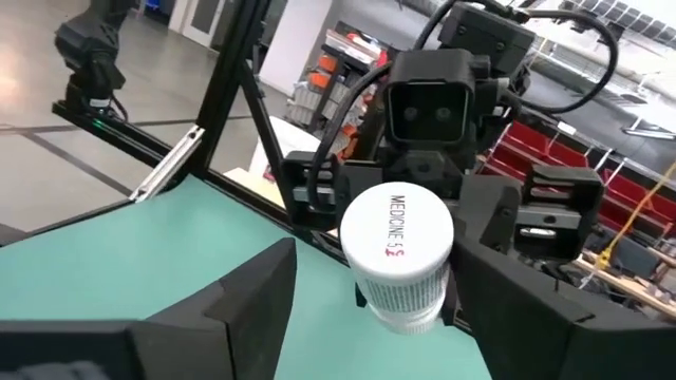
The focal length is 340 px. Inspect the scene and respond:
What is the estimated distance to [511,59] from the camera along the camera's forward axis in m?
0.23

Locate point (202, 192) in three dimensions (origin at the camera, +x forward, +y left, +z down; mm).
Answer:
(564, 225, -1)

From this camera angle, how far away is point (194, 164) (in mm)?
571

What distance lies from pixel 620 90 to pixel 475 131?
15.998ft

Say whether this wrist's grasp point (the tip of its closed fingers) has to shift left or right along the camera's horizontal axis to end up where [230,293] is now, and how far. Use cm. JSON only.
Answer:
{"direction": "left", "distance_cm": 3.2}

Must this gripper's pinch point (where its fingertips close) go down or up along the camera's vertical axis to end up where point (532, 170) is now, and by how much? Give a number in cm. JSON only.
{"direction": "up", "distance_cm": 3.1}

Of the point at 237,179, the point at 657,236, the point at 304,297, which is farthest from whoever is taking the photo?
the point at 657,236

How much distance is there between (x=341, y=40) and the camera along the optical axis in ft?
7.82

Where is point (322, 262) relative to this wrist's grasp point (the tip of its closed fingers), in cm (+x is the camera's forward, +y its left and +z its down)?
(43.9, 3.6, 9.2)

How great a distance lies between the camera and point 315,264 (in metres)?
0.53

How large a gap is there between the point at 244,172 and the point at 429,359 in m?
0.49

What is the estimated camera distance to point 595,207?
0.18 m

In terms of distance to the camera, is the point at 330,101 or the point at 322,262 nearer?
the point at 322,262

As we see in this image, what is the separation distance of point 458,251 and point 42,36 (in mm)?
4827

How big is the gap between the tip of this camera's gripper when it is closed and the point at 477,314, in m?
0.04

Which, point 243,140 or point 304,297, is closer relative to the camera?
point 304,297

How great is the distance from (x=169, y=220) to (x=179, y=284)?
0.405ft

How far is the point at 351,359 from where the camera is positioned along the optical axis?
1.309 ft

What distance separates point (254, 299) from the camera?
6.9 cm

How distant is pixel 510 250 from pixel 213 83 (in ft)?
1.58

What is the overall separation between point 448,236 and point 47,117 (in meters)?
2.90

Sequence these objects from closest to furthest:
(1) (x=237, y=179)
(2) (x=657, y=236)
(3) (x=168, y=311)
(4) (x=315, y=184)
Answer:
(3) (x=168, y=311) → (4) (x=315, y=184) → (1) (x=237, y=179) → (2) (x=657, y=236)

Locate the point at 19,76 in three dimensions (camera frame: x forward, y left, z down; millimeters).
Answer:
(2524, 2368, -866)

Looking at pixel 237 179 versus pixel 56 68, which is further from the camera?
pixel 56 68

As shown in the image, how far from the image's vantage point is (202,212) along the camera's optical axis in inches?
20.36

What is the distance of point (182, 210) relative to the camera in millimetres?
502

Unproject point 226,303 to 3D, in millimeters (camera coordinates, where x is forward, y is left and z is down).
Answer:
(65, 21, 21)
